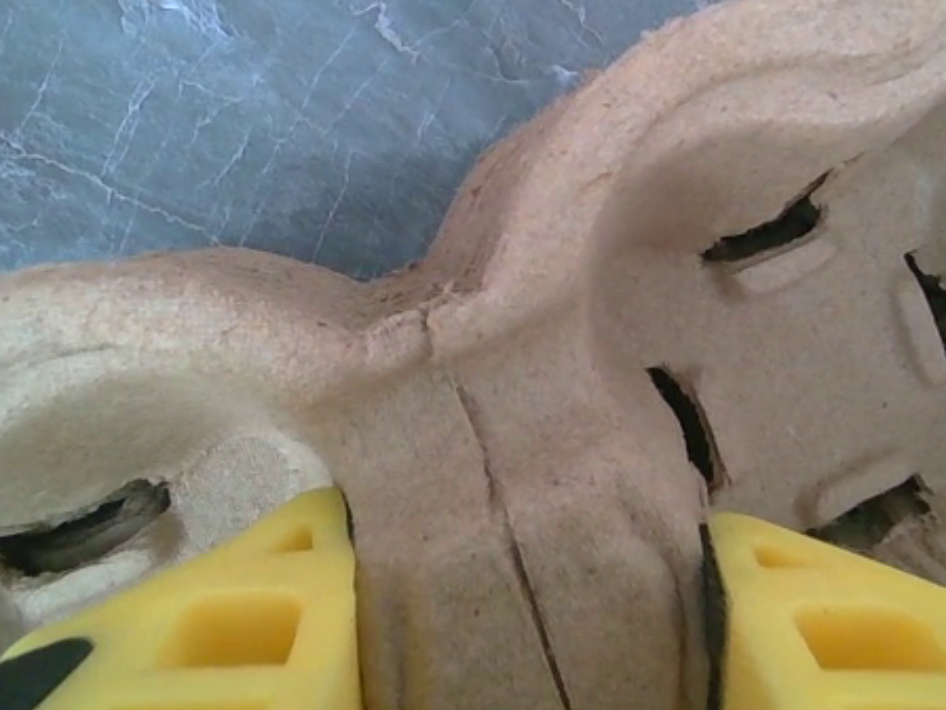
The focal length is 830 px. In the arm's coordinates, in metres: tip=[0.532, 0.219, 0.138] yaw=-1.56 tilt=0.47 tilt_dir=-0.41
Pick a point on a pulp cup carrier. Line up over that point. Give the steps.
Pulp cup carrier: at (754, 165)
Where the gripper would land: (556, 553)
Gap right in the picture ≈ 0.022 m
Gap up in the picture ≈ 0.044 m
Picture right, in the arm's axes = (cos(yaw), sin(yaw)) = (cos(-1.56), sin(-1.56)) = (0.011, -1.000)
Picture up, in the arm's axes = (-sin(yaw), cos(yaw)) = (1.000, 0.011)
Move = gap right × picture right + gap up × picture up = 0.022 × (0.011, -1.000) + 0.044 × (1.000, 0.011) = (0.044, -0.022) m
Goal = tip + move = (0.532, 0.219) + (0.044, -0.022) = (0.576, 0.197) m
Distance to move = √(0.044² + (-0.022)²) = 0.049 m
Lined up before the move (within 0.02 m)? 0.049 ≥ 0.02, so no
